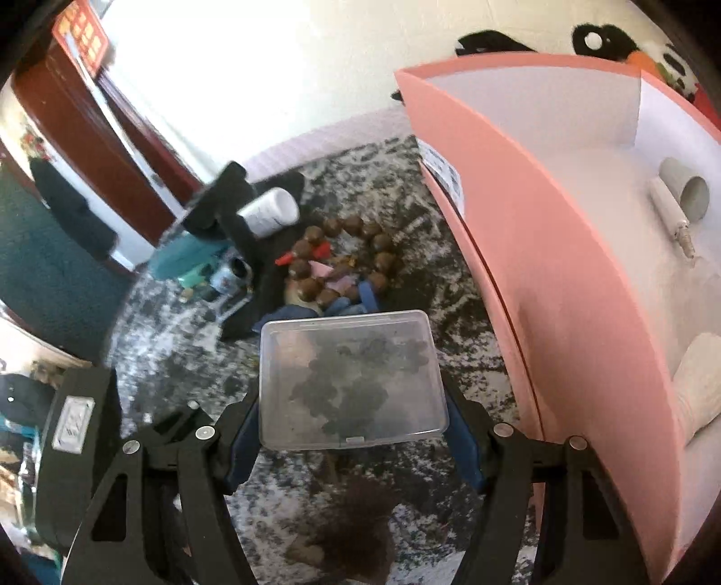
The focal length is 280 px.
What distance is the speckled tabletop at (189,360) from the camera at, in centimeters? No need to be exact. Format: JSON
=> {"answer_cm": 29}
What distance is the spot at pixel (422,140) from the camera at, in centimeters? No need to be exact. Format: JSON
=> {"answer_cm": 20}
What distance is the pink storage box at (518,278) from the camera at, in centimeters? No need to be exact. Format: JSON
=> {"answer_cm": 11}
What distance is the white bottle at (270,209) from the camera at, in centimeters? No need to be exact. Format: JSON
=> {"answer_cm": 26}
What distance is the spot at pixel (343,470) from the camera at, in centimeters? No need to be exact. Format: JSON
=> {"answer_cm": 17}
